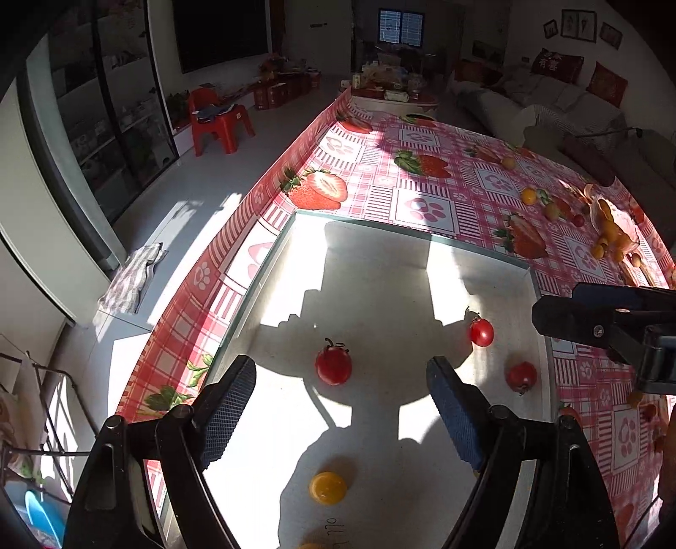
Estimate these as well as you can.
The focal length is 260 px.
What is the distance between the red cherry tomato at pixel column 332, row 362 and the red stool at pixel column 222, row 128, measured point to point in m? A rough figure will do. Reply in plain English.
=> The direct distance between the red cherry tomato at pixel column 332, row 362 and the red stool at pixel column 222, row 128 works out to 1.94 m.
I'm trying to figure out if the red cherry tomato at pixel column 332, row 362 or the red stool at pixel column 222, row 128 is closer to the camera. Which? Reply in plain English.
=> Of the red cherry tomato at pixel column 332, row 362 and the red stool at pixel column 222, row 128, the shallower in depth is the red cherry tomato.
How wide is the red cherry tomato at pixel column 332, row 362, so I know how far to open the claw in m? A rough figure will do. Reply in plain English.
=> To fit around the red cherry tomato at pixel column 332, row 362, the fingers should spread 0.02 m.
